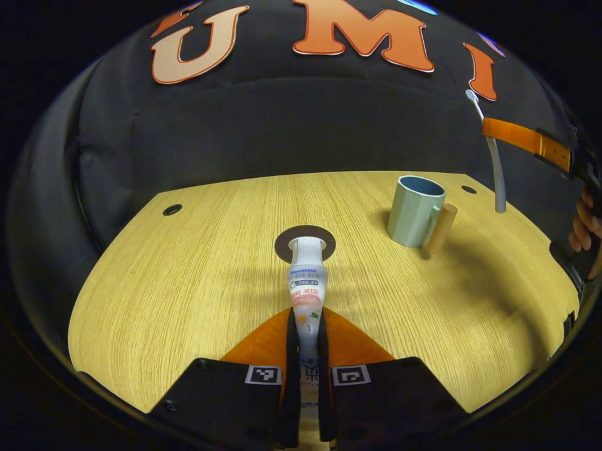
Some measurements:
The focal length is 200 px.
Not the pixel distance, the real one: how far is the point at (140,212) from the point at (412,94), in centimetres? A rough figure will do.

89 centimeters

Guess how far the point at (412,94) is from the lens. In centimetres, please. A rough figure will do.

38 centimeters

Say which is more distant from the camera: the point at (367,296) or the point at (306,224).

the point at (306,224)

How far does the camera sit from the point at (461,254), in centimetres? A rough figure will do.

26 centimeters

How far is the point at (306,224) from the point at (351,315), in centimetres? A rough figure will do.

20 centimeters

